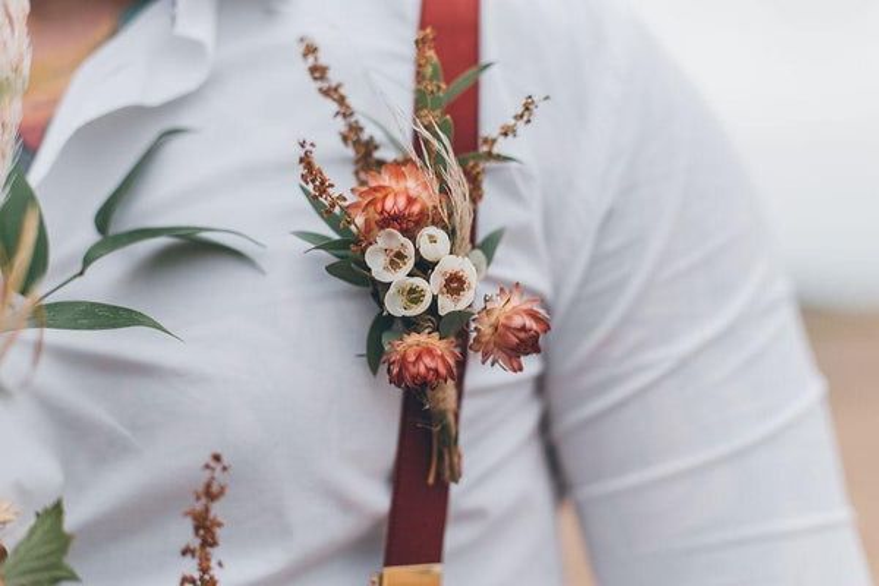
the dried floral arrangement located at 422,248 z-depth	70.6 centimeters
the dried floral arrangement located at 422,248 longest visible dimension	16.6 centimeters
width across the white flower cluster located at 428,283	4.2 centimeters
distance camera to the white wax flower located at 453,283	70.9 centimeters
